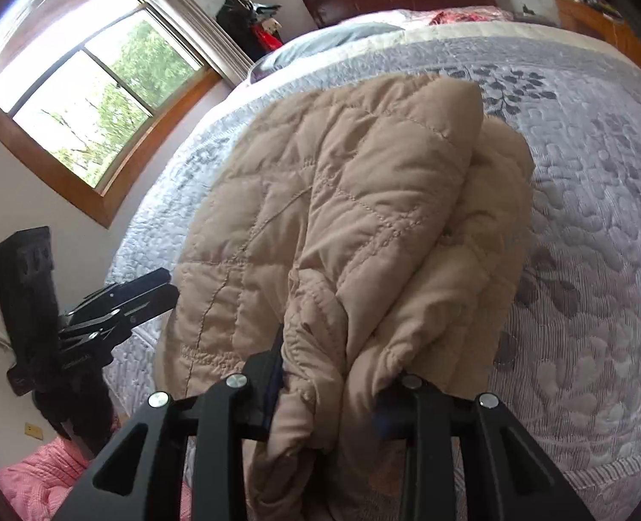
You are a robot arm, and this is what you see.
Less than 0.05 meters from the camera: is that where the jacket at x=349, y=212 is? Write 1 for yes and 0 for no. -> 0
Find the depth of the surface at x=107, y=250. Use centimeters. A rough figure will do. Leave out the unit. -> 111
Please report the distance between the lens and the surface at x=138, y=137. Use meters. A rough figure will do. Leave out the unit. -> 1.26
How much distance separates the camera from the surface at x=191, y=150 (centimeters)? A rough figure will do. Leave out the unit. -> 66
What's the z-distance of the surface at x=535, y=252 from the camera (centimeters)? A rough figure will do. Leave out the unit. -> 14
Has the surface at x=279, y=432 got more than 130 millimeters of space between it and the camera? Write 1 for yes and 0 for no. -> 0
